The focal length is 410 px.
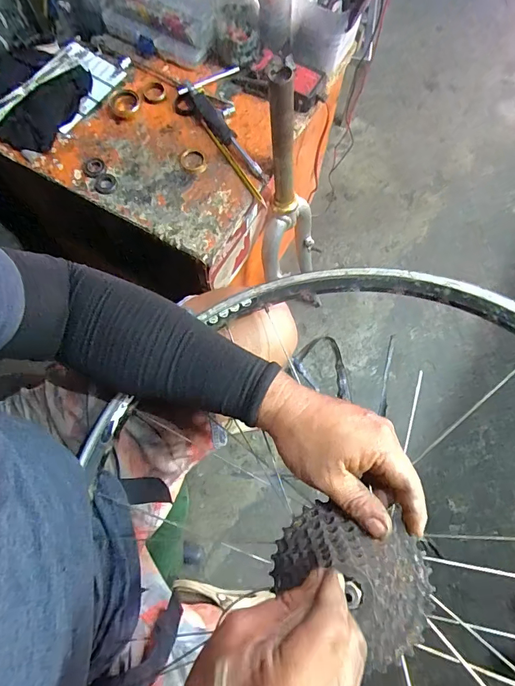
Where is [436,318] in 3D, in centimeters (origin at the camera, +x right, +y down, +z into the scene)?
(44.3, -6.1, 102.2)

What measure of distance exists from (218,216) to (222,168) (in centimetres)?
8.3

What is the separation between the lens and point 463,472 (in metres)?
0.937

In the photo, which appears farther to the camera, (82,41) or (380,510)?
(82,41)

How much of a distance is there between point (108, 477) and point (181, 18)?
24.96 inches

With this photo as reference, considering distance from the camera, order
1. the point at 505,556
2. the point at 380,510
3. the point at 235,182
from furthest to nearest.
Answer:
the point at 505,556, the point at 235,182, the point at 380,510

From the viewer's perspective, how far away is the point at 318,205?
1.098m

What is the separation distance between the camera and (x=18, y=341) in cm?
37.8

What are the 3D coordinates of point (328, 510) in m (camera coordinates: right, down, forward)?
(0.059, 0.139, 0.343)

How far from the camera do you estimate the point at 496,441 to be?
96.3cm

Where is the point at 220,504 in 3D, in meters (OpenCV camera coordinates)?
(-0.082, 0.358, 0.917)

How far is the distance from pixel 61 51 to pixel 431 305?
35.20 inches

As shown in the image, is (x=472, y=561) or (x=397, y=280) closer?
(x=397, y=280)

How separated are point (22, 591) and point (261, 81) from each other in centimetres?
66.2

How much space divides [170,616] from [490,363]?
0.883 meters

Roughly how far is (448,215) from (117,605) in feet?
3.746

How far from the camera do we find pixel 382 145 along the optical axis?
1.205 metres

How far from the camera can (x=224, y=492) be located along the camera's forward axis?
0.920 meters

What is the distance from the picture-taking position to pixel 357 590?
0.964 ft

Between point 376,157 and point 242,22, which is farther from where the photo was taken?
point 376,157

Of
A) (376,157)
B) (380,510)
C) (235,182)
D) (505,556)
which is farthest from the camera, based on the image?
(376,157)

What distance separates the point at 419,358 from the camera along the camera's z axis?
3.336ft

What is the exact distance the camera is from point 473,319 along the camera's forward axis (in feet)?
3.351
